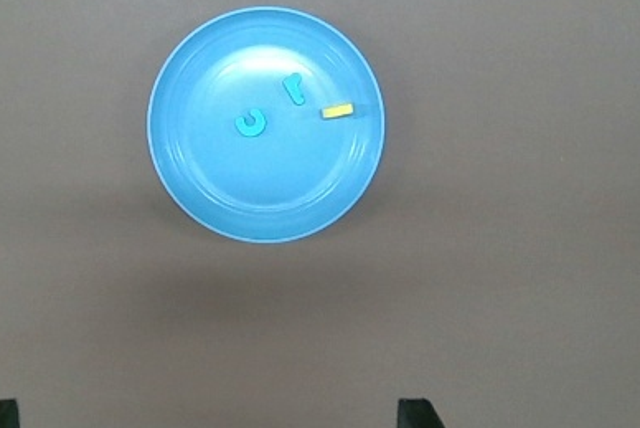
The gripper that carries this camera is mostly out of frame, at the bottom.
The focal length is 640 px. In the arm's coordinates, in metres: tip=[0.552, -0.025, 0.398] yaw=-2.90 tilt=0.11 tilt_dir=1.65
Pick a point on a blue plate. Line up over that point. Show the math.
Blue plate: at (248, 154)
Spot straight below the gripper: (247, 151)
Offset right in the picture ≈ 0.000 m
Offset up in the picture ≈ -0.002 m
Picture right, in the arm's axes = (cos(yaw), sin(yaw)) = (cos(-2.90), sin(-2.90)) = (-0.971, -0.239)
Picture up, in the arm's axes = (-sin(yaw), cos(yaw)) = (0.239, -0.971)
Move = offset right × picture right + offset up × picture up = 0.000 × (-0.971, -0.239) + (-0.002) × (0.239, -0.971) = (0.000, 0.002) m
New position = tip + move = (0.552, -0.025) + (0.000, 0.002) = (0.552, -0.023) m
Length of the move = √(0.000² + 0.002²) = 0.002 m
Lined up before the move (within 0.02 m)? 0.002 < 0.02, so yes
